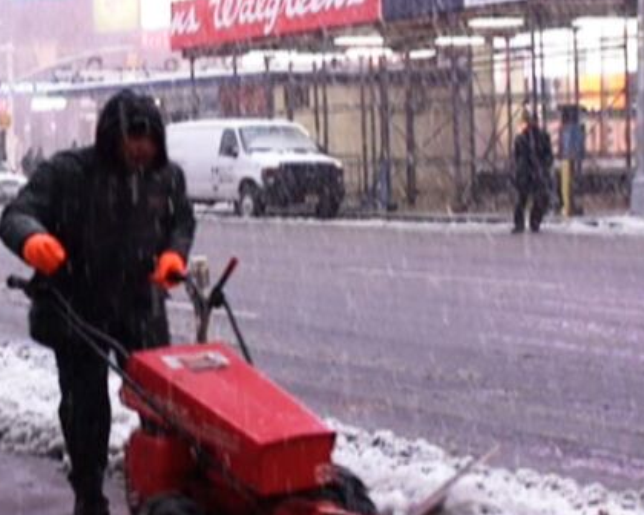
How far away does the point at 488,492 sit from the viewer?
6522 millimetres

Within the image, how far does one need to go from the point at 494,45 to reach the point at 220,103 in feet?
34.6

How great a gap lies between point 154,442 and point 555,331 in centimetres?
815

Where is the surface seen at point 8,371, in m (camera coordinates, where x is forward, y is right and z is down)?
(10.85, -2.17, 0.79)

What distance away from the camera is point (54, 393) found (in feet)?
32.3

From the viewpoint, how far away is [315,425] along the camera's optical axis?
4949mm

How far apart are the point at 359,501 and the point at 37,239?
1.45 meters

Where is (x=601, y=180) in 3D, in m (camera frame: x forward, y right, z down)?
(28.61, 5.00, -1.38)

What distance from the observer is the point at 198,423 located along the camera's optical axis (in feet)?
16.6

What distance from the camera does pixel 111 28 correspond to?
1538 inches

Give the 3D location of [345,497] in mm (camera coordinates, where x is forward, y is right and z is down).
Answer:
(4981, 75, 758)

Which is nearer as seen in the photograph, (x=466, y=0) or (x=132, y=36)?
(x=466, y=0)

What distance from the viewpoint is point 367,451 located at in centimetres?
796

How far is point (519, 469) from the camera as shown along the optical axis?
7768 millimetres

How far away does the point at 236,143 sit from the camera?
107 feet

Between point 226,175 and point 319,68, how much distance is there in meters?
7.01

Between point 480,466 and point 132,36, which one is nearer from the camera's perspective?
point 480,466

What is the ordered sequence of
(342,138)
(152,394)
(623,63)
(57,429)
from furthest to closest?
1. (342,138)
2. (623,63)
3. (57,429)
4. (152,394)

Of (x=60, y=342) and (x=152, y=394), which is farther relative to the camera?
(x=60, y=342)

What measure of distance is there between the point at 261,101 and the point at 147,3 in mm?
14569

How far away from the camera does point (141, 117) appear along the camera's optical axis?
5.70 meters

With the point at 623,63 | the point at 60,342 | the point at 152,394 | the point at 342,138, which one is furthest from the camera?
the point at 342,138

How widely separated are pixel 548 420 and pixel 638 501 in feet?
7.56
